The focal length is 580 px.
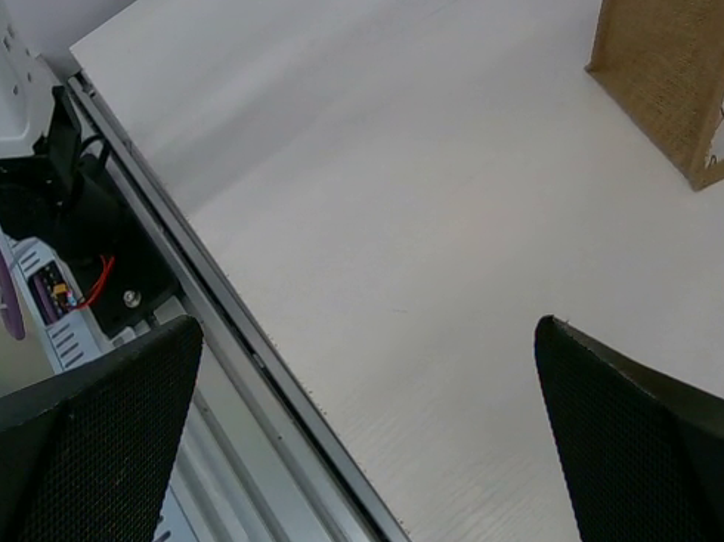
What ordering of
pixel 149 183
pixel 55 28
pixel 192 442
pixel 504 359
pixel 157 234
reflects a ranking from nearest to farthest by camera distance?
pixel 504 359 → pixel 192 442 → pixel 157 234 → pixel 149 183 → pixel 55 28

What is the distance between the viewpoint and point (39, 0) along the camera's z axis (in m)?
0.637

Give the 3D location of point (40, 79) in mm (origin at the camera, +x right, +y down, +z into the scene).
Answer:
(-210, -126, 377)

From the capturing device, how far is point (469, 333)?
15.06 inches

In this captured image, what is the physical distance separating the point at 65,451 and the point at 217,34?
1.955 feet

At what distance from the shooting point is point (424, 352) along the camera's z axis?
15.16 inches

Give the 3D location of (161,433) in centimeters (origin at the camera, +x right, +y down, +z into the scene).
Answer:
(-4.3, 3.5, 12.5)

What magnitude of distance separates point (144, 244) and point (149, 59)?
0.812ft

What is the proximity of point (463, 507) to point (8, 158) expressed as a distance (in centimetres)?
35.8

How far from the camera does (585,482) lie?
0.113 metres

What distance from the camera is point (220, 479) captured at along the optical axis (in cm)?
37.9

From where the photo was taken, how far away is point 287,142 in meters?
0.506

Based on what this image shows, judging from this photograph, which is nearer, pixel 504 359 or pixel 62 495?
pixel 62 495

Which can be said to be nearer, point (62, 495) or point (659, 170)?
point (62, 495)

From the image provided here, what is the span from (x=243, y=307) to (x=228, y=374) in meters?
0.057

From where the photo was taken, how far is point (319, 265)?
17.25 inches

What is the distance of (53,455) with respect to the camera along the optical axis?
0.084 meters

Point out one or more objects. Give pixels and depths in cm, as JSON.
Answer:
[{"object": "metal rail", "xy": [248, 390], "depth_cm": 40.4}, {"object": "bag", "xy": [677, 34], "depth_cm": 35.5}]
